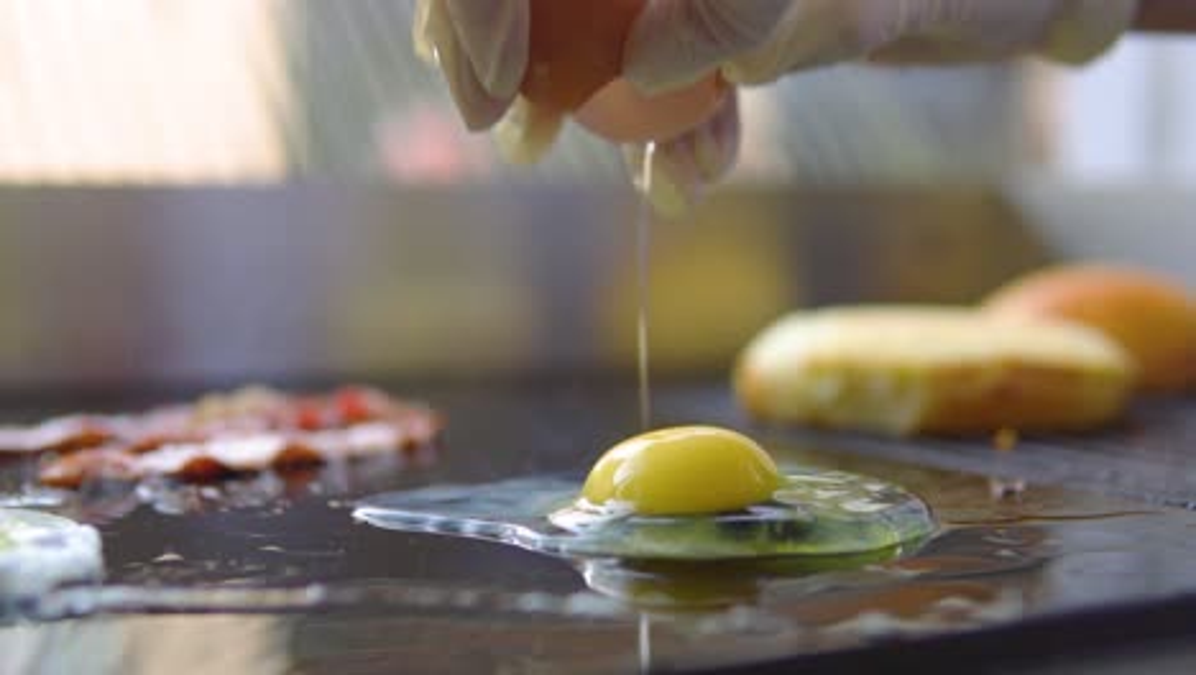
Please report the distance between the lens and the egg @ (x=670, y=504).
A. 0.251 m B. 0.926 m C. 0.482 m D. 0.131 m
C
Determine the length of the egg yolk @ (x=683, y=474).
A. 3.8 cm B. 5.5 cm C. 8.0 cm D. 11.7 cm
A
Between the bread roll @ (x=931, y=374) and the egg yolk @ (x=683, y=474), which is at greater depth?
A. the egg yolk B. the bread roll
B
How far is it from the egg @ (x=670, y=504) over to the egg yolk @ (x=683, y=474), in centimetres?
0.7 cm.
